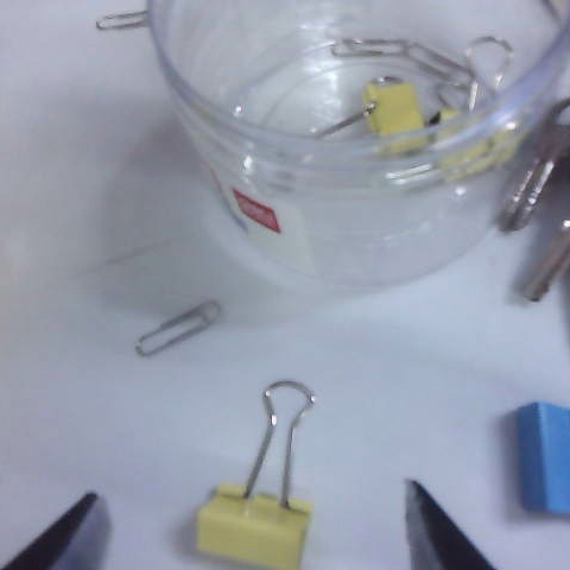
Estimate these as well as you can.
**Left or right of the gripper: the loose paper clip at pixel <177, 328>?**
left

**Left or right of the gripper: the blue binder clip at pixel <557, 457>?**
right

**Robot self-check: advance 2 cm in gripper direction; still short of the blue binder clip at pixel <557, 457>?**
yes

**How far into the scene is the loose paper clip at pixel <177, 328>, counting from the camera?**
approx. 16.6 cm

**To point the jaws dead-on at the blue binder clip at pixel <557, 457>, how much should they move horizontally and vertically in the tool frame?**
7.0 cm right / 2.1 cm down

